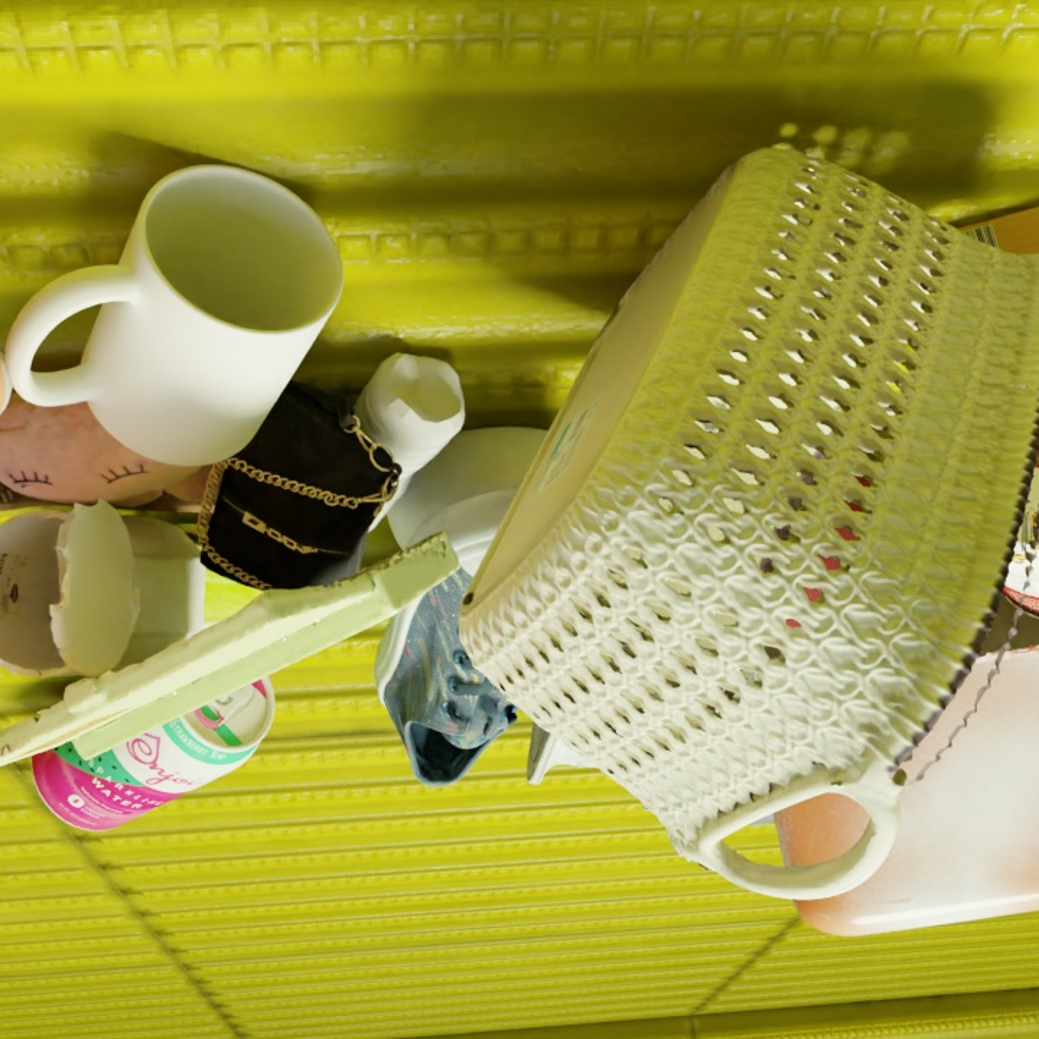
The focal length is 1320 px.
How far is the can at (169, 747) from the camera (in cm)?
84.1
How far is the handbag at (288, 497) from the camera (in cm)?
59.0
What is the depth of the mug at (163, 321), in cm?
48.3
